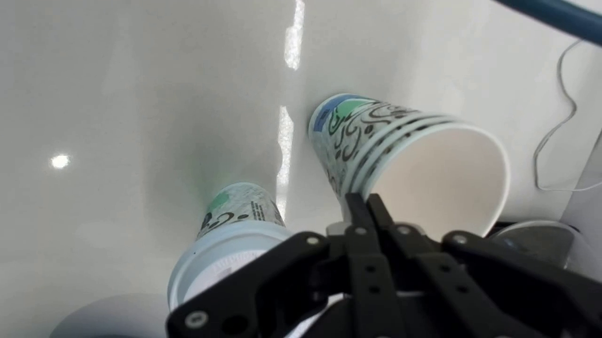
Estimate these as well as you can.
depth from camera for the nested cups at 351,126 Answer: 8.0in
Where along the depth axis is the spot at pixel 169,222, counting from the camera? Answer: 12.1in
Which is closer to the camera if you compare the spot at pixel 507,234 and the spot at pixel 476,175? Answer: the spot at pixel 476,175
